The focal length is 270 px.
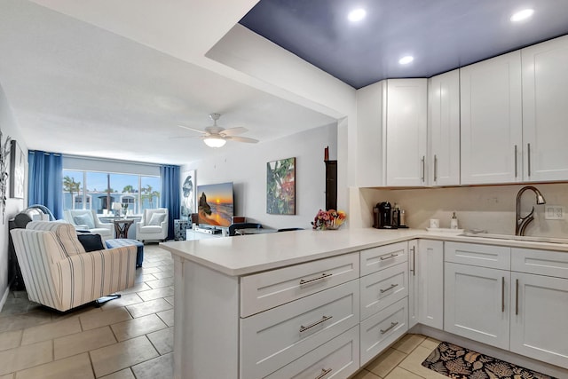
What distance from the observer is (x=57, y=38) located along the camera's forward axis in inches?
77.6

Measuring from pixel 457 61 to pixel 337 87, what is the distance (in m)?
1.01

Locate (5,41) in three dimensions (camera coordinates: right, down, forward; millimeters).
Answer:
(-2053, -1094, 1997)

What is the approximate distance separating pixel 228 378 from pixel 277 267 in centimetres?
50

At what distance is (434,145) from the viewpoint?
99.3 inches

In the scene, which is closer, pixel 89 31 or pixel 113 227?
pixel 89 31

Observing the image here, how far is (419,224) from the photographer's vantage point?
114 inches

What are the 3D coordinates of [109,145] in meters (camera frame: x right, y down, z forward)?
(-3.60, -0.92, 5.59)

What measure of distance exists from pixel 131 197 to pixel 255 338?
8.16 metres

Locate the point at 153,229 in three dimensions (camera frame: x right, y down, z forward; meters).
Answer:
(-3.49, 1.07, 7.22)

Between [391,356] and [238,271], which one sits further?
[391,356]

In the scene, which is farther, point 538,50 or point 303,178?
point 303,178

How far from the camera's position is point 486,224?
2451mm

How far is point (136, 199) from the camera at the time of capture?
8.06 metres

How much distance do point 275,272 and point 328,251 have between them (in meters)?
0.37

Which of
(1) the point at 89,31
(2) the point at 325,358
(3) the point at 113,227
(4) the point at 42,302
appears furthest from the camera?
(3) the point at 113,227

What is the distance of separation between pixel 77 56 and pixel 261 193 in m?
3.43

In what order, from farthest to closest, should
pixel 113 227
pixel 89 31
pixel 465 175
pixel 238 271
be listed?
1. pixel 113 227
2. pixel 465 175
3. pixel 89 31
4. pixel 238 271

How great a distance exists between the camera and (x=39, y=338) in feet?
7.36

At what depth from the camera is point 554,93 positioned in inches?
77.1

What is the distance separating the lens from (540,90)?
2008mm

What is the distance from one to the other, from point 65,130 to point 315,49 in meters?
4.54

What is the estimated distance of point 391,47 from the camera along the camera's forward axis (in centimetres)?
208
